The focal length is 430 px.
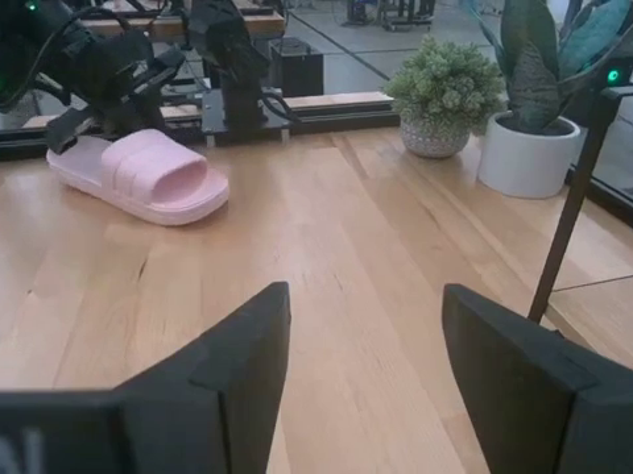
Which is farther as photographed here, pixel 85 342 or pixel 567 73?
pixel 567 73

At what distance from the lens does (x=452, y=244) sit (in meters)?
0.410

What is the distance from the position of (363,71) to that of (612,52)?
294.3 centimetres

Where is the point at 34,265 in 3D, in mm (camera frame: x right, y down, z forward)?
(-253, 25, 394)

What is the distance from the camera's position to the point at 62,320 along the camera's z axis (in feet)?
1.099

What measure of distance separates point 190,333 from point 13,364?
118mm

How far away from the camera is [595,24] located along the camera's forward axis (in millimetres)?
421

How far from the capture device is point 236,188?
508 millimetres

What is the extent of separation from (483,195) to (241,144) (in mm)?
338

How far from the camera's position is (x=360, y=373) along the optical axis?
0.953 ft

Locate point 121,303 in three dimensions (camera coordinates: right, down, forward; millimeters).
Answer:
(-156, 53, 350)

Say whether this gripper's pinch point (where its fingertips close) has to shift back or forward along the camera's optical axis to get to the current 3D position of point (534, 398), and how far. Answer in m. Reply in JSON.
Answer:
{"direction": "back", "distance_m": 0.039}

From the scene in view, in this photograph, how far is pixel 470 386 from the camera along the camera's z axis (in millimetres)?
95

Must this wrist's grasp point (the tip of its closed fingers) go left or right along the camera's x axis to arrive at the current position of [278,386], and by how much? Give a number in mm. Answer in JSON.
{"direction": "left", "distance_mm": 22}

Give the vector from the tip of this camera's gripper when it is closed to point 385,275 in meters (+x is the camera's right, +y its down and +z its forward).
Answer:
(0.046, 0.015, 0.264)

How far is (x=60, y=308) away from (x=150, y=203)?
0.431ft

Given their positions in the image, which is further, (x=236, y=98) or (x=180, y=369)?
(x=236, y=98)

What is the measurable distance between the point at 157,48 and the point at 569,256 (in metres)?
0.494

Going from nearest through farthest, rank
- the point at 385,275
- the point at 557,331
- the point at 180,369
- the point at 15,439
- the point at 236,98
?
the point at 15,439, the point at 180,369, the point at 557,331, the point at 385,275, the point at 236,98

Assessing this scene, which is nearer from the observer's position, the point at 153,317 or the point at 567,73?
the point at 153,317

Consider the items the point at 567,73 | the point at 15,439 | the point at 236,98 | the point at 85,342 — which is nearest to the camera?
the point at 15,439

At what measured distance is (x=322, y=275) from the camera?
1.228ft

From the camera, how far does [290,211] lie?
46.4 cm

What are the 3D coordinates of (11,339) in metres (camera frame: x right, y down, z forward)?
(-0.223, 0.075, 0.321)

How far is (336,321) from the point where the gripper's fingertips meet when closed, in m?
0.225

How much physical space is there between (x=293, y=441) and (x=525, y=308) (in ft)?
0.680

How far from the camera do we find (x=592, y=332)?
9.91 inches
